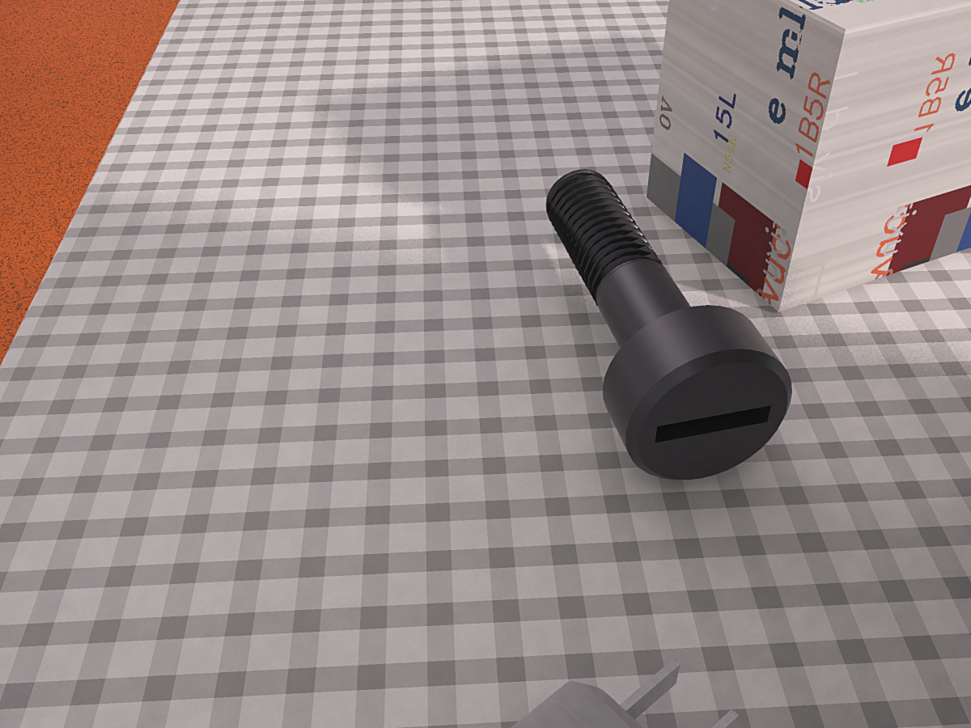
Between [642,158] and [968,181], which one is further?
[642,158]

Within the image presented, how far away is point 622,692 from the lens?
0.182 meters

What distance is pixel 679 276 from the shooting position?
0.924 feet

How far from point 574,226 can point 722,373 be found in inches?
2.94

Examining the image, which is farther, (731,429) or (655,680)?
(731,429)

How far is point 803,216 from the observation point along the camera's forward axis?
0.812ft

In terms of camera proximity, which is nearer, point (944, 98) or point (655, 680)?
point (655, 680)

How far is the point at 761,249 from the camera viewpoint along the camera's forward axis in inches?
10.47

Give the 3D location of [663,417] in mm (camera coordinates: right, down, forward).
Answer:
(37, 11, 203)

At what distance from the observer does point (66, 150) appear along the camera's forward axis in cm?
195.6

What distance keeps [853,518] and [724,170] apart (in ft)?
0.346

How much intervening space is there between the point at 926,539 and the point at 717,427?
0.050 m

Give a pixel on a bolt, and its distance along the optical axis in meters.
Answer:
(680, 363), 0.198 meters

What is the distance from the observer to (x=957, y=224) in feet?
0.917

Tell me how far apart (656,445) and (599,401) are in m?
0.035

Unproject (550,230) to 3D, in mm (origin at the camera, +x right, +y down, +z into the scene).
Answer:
(20, -41, 300)

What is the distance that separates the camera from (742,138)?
260mm

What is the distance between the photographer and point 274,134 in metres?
0.349
